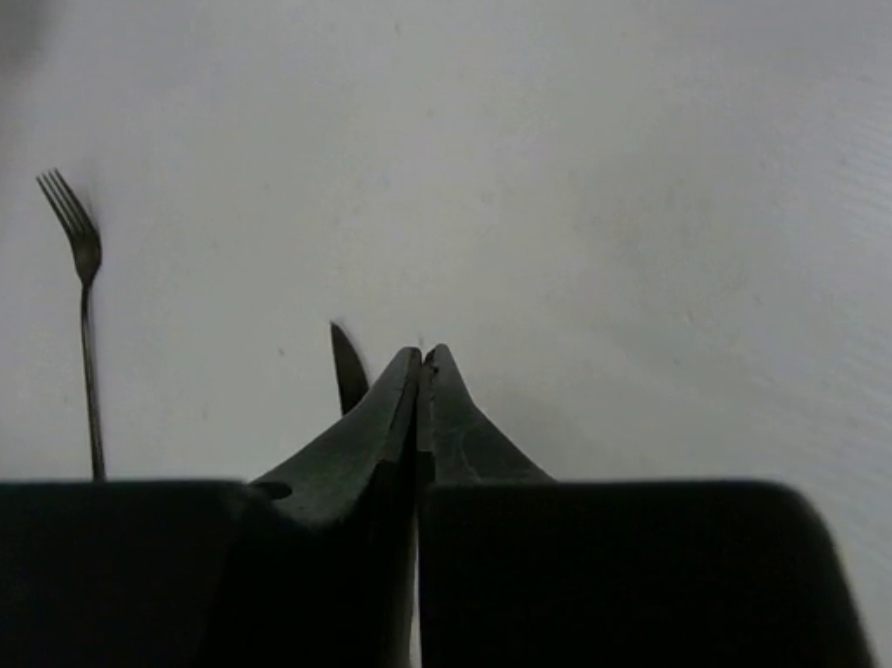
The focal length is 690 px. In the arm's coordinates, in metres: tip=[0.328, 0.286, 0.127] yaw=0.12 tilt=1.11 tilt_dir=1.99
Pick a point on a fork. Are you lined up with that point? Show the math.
Fork: pixel (84, 321)
Where the gripper would land, going straight down: (582, 368)
Error right in the picture ~ -0.280 m
Error up in the picture ~ 0.030 m
Picture right, in the arm's axes = (cos(yaw), sin(yaw)) = (cos(0.12), sin(0.12)) = (0.993, 0.120)
Picture up, in the arm's axes = (-sin(yaw), cos(yaw)) = (-0.120, 0.993)
Move = error right * picture right + error up * picture up = -0.280 * (0.993, 0.120) + 0.030 * (-0.120, 0.993) = (-0.282, -0.004) m
Goal = tip + move = (0.328, 0.286) + (-0.282, -0.004) = (0.046, 0.282) m
Distance to move = sqrt((-0.282)**2 + (-0.004)**2) = 0.282 m
Lined up (within 0.02 m)? 0.282 >= 0.02, so no
